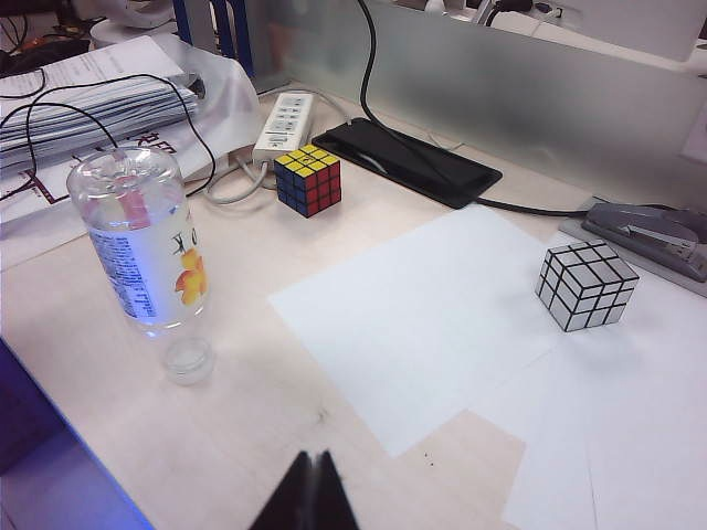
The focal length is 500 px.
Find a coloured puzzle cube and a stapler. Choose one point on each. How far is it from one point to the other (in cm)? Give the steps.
Coloured puzzle cube: at (307, 180), depth ≈ 58.1 cm
Stapler: at (652, 234), depth ≈ 54.0 cm
Offset across the image ≈ 37.9 cm
Depth offset = 58.1 - 54.0 = 4.1 cm
Total distance = sqrt(offset across the image^2 + depth offset^2) = sqrt(37.9^2 + 4.1^2) = 38.1 cm
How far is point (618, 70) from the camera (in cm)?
56.3
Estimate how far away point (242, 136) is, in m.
0.684
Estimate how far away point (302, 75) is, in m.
0.911
